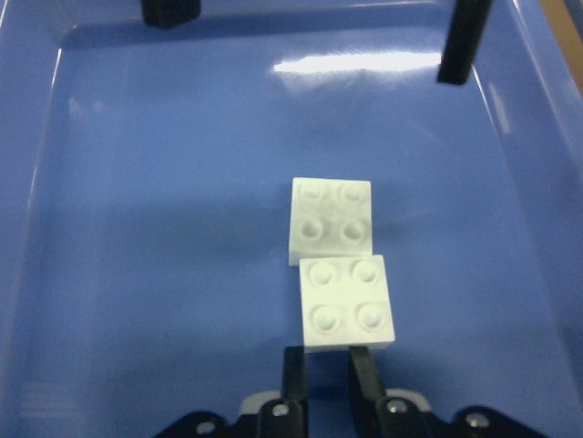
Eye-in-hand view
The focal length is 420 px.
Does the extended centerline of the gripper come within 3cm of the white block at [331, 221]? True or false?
false
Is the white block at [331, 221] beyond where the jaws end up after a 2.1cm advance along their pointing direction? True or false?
false
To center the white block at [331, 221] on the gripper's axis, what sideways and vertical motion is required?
right 0.2cm / up 5.7cm
